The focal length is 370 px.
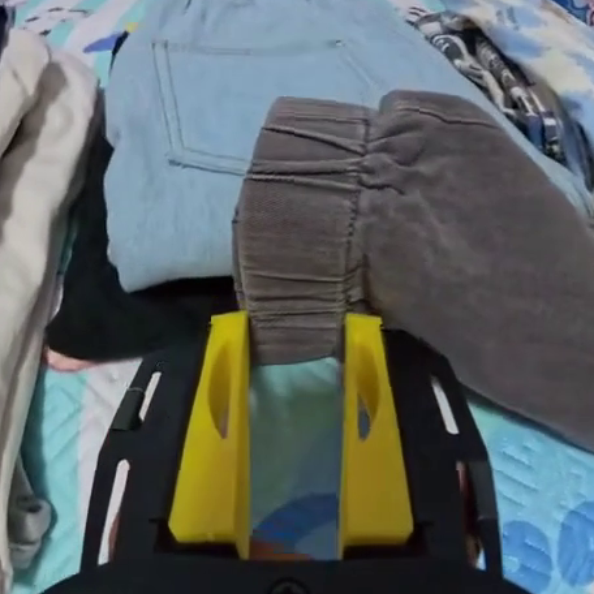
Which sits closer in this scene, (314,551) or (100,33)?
(314,551)

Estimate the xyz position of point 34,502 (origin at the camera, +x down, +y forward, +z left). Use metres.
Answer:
(0.119, 0.162, 0.156)

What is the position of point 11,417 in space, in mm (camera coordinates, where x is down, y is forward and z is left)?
(69, 168, 168)

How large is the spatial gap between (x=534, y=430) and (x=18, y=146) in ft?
1.551

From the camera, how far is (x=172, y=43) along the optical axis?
0.959 feet

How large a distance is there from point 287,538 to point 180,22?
0.474 metres

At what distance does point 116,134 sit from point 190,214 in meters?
0.092

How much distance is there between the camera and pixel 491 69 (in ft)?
1.267

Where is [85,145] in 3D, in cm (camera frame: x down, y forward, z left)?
(-13.5, 27.6, 18.6)

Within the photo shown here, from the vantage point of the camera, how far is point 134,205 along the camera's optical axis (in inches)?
7.95

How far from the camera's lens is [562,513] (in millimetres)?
208

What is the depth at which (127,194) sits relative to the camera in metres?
0.204

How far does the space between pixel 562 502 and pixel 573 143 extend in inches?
13.50

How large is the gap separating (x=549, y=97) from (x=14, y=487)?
0.581m

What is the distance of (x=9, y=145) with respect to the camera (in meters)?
0.226

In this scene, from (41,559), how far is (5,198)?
9.74 inches

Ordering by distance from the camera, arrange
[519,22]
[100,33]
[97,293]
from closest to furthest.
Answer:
[97,293] < [519,22] < [100,33]

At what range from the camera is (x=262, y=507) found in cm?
19.9

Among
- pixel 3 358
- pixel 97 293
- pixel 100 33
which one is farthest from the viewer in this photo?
pixel 100 33

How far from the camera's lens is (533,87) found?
33.7 cm

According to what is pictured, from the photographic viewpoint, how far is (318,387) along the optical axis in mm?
241

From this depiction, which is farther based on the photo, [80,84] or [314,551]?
[80,84]

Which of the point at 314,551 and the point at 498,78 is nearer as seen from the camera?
the point at 314,551
